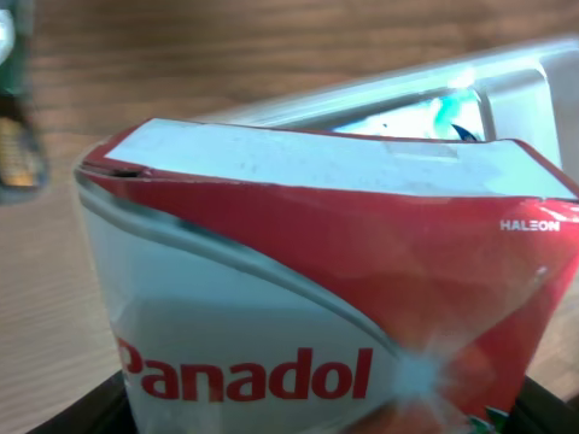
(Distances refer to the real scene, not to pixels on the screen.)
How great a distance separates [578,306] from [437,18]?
321mm

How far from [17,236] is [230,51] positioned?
7.51 inches

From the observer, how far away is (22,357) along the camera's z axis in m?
0.265

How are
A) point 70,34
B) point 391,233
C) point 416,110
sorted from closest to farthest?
point 391,233 → point 70,34 → point 416,110

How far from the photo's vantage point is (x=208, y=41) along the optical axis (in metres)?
0.280

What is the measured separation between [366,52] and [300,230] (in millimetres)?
298

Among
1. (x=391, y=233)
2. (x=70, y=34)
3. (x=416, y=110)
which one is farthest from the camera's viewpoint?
(x=416, y=110)

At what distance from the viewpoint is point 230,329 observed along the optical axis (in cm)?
5.5

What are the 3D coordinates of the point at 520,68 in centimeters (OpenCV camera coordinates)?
(21.2, -13.7, 34.8)

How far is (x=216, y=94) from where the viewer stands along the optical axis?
28.5 centimetres

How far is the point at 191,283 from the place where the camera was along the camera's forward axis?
0.053 metres

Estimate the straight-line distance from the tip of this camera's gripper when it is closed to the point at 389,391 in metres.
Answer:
0.038

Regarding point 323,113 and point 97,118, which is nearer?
point 97,118

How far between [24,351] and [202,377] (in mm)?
272

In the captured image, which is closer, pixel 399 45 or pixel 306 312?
pixel 306 312

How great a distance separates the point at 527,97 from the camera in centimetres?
35.2

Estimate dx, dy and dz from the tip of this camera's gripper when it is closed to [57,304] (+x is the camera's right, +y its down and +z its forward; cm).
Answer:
(-15.9, 2.5, 17.3)

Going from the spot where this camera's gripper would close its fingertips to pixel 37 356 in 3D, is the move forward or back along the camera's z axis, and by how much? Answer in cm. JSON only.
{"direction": "forward", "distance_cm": 17.3}

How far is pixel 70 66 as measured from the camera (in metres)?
0.261

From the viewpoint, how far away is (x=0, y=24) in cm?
23.7

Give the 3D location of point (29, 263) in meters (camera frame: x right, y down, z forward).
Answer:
(-0.171, 0.031, 0.263)

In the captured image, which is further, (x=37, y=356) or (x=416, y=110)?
(x=416, y=110)

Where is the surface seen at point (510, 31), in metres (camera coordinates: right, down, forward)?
(0.200, -0.168, 0.344)

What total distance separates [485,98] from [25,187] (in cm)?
36.4

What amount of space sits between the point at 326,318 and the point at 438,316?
0.64 inches

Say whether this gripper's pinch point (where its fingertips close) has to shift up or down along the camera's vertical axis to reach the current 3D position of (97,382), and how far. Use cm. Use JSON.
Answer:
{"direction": "down", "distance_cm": 8.3}

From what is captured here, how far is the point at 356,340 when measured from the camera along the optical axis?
56mm
